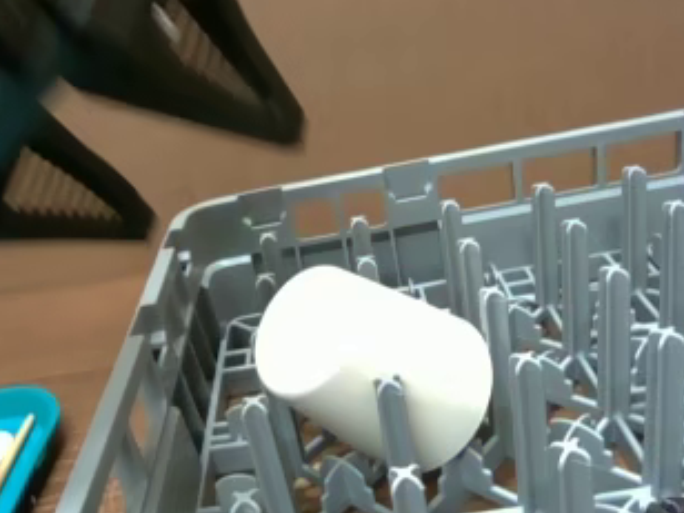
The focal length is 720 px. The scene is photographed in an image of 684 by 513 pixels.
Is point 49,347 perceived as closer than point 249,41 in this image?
No

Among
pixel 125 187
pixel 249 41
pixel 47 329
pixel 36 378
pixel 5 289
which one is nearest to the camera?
pixel 249 41

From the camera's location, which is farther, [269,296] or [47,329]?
[47,329]

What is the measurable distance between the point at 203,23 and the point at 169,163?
1.294ft

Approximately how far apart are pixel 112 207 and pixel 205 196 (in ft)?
1.06

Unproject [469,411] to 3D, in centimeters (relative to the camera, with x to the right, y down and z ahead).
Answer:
(5.5, 6.8, 31.6)

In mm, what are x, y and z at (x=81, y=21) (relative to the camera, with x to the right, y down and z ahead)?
(-70, -63, 189)

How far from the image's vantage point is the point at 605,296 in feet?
1.07

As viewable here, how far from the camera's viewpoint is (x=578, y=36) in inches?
22.07

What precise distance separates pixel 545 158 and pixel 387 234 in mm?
111

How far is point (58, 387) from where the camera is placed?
0.48m

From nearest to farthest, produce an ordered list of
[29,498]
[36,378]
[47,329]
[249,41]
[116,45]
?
[116,45] → [249,41] → [29,498] → [36,378] → [47,329]

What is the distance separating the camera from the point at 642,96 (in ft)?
1.90

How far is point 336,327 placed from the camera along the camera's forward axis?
0.29 meters

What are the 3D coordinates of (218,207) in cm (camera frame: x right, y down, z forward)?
(-8.0, -3.1, 46.2)

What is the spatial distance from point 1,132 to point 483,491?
244 millimetres

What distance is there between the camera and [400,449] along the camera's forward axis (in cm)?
29.3

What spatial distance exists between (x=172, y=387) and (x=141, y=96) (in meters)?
0.20

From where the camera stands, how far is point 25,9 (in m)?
0.20

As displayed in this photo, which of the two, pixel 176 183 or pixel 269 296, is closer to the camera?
pixel 269 296

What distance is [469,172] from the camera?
1.522 feet

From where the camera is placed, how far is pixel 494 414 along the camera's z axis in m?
0.35

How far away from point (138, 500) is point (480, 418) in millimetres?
149
